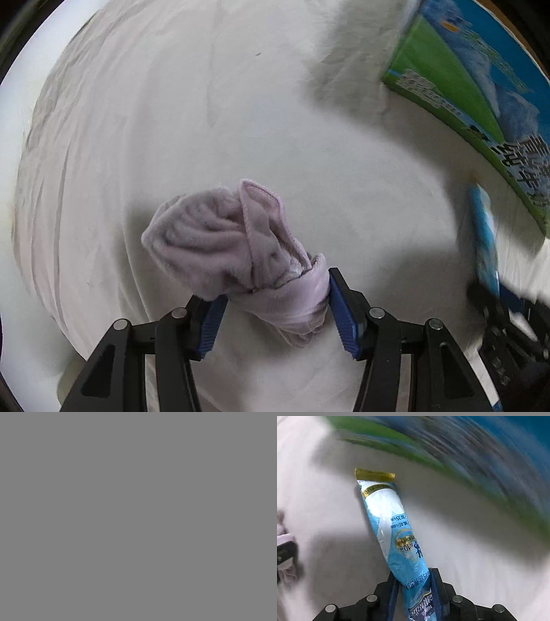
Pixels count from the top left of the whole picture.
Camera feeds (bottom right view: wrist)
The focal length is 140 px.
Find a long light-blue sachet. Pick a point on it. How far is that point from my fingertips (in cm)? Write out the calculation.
Where the fingertips would meet: pixel (415, 575), depth ≈ 12.9 cm
Long light-blue sachet: pixel (392, 530), depth ≈ 10.8 cm
Ahead = object depth - fingertip depth = 10.8 - 12.9 = -2.1 cm
Right of the fingertips ≈ -1.7 cm
Down from the fingertips ≈ -4.2 cm
Distance = √(ahead² + right² + down²) = √((-2.1)² + (-1.7)² + (-4.2)²) = 5.0 cm
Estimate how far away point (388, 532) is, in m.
0.108
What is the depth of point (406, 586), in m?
0.099
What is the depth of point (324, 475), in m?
0.143
